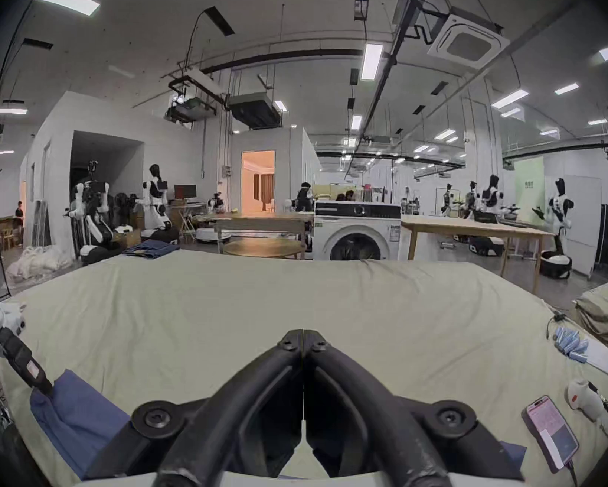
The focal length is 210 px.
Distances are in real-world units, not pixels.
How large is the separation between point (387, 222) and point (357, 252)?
0.964 ft

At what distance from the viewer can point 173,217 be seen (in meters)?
4.243

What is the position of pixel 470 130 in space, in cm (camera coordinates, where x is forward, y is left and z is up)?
(453.5, -514.2, 345.0)

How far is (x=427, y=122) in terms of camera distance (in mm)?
6464

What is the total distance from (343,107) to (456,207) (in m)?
5.636

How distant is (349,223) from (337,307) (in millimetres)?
878

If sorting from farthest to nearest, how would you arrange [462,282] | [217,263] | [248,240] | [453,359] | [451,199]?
[451,199]
[248,240]
[217,263]
[462,282]
[453,359]

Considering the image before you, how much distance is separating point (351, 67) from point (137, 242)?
7.316m

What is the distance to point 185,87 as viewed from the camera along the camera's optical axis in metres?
3.943

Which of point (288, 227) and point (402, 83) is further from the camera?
point (402, 83)

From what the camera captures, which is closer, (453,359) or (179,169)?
(453,359)

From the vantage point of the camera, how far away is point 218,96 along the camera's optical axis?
4489mm

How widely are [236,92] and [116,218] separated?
5094 millimetres

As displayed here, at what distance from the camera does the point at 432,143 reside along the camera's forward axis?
22.046 ft

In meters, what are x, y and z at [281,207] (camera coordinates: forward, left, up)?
(6.416, 0.681, 1.109)

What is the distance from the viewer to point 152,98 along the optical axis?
3.938 m

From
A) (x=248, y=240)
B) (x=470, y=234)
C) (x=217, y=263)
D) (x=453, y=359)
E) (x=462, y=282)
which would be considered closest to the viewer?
(x=453, y=359)

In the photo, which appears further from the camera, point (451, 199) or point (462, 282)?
point (451, 199)

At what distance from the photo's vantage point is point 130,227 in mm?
2553

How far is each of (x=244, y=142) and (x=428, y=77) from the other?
660.4 cm

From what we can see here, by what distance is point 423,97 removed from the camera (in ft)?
19.986

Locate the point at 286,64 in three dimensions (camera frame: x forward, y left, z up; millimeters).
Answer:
(4903, 528, 5445)

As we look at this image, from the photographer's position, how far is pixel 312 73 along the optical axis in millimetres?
5498
